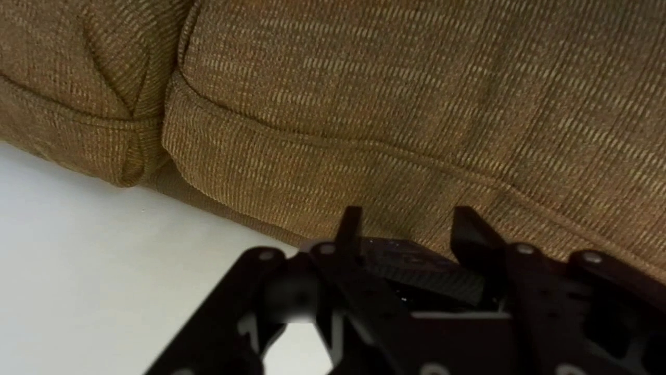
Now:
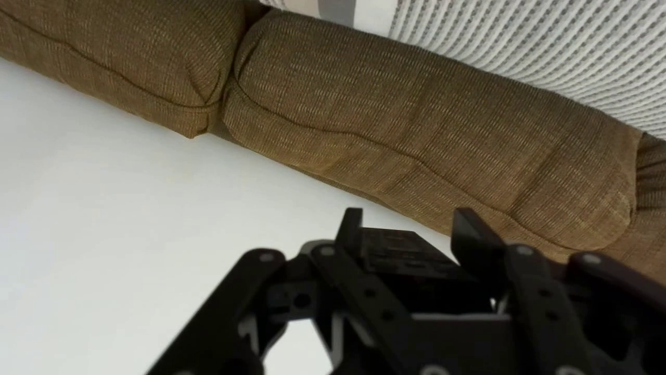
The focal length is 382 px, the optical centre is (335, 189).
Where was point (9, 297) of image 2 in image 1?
out of view
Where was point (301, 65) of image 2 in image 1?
[277, 19]
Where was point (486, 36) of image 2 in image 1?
out of view
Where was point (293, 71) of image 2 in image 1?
[265, 32]
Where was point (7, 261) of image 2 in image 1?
out of view
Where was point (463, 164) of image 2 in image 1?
[598, 179]
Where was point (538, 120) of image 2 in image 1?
out of view
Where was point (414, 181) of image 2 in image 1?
[499, 228]
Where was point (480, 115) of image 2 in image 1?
[621, 75]
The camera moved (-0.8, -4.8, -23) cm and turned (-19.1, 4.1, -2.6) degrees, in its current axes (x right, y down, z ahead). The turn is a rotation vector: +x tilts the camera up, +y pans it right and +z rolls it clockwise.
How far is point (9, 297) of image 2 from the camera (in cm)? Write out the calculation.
Same point in image 1: out of view, so can't triangulate
Estimated depth ≈ 67.6 cm
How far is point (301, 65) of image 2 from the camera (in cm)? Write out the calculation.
Same point in image 1: (277, 19)
Lens distortion: small
Corrected for the turn = (277, 19) rotated by (19.1, -4.1, 2.6) degrees = (243, -177)
Shift in y = -177 − 65 = -242 px
Pixels from centre = -177 − 189 = -366 px
Depth = (focal length × move down − pixels from centre × move ahead) / shift = (382 × (-4.8) − (-366) × (-23)) / (-242) = (-1833.6 − 8418) / (-242) = -10251.6 / (-242) = 42.4 cm
